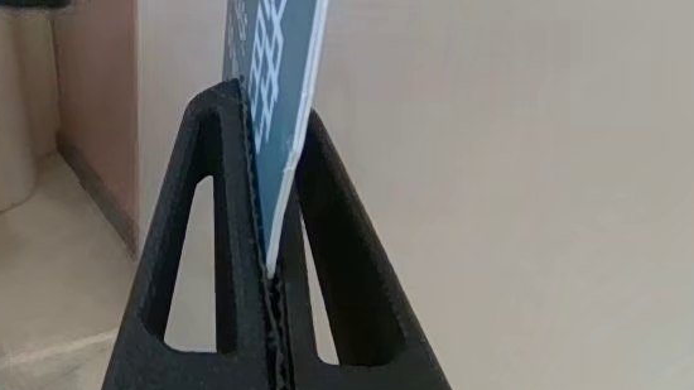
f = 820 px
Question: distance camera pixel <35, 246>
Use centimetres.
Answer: About 98.9 cm.

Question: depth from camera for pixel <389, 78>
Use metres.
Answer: About 0.442 m.

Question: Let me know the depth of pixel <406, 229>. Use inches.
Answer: About 19.6 in.

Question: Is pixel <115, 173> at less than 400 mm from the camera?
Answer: No.

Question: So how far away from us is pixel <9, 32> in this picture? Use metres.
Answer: About 0.880 m.

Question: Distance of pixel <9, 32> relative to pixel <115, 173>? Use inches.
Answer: About 8.4 in.

